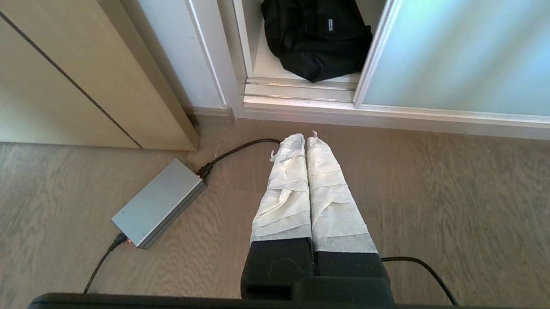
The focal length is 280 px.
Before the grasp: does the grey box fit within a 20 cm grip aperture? Yes.
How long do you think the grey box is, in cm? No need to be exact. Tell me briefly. The actual length of the grey box is close to 21 cm.
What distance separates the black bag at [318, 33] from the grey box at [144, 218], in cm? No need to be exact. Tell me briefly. The distance from the black bag at [318, 33] to the grey box at [144, 218] is 68 cm.
